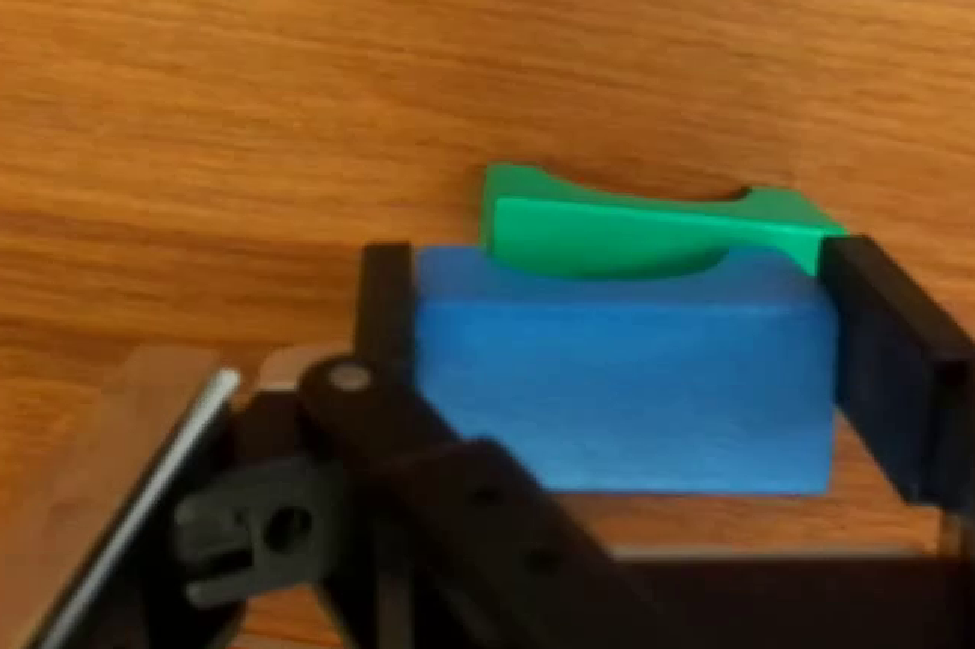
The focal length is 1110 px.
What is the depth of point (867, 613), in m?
0.089
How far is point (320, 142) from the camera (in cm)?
22.6
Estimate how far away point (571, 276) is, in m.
0.183
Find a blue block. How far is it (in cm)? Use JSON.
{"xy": [651, 385], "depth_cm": 15.7}
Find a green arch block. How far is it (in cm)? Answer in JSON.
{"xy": [563, 230], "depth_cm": 18.8}
